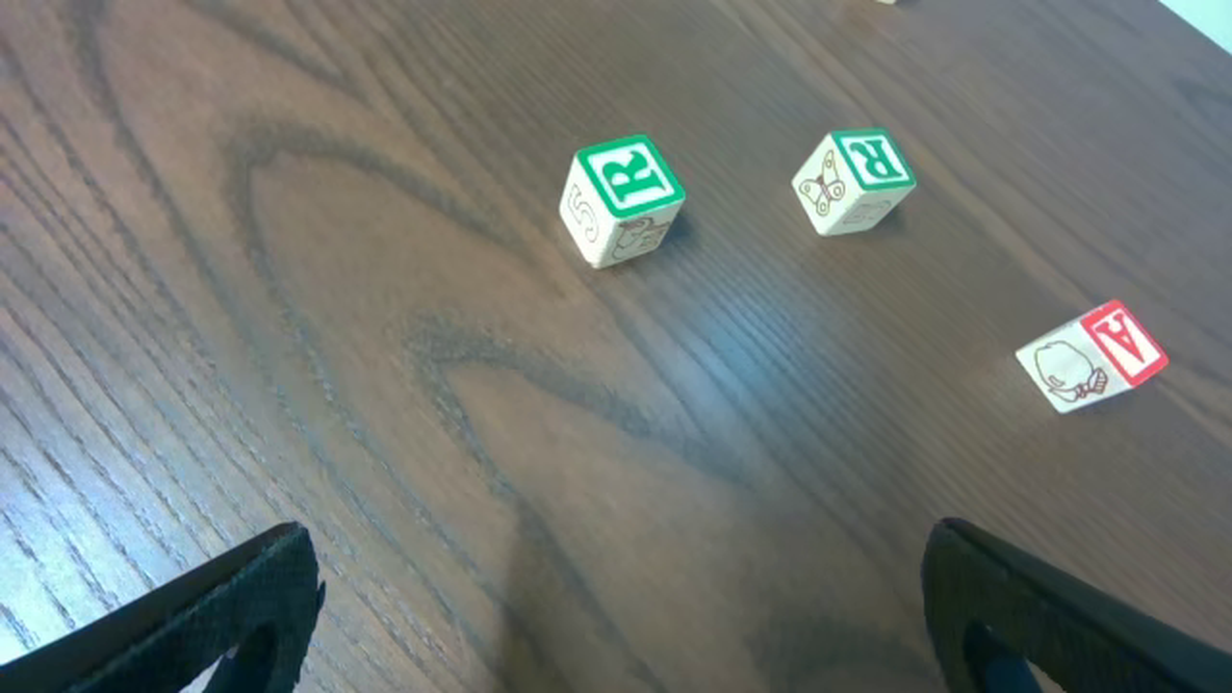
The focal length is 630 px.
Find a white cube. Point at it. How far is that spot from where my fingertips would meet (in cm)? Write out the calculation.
Where the fingertips would meet: at (609, 572), depth ≈ 9.5 cm
White cube: at (1098, 357), depth ≈ 23.0 cm
Ahead = object depth - fingertip depth = 23.0 - 9.5 = 13.5 cm
Right of the fingertips ≈ 18.2 cm
Down from the fingertips ≈ -3.0 cm
Total distance = √(ahead² + right² + down²) = √(13.5² + 18.2² + (-3.0)²) = 22.9 cm
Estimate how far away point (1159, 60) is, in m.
0.407
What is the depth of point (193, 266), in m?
0.187
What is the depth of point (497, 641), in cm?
16.4
